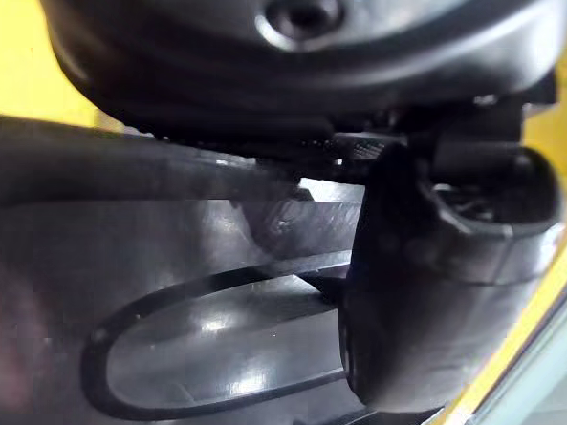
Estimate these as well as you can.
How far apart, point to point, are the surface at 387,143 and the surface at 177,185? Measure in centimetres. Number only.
4.9
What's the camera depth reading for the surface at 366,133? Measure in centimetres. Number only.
6.3
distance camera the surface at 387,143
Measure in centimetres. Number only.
6.5
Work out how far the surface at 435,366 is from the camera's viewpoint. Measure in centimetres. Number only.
6.1
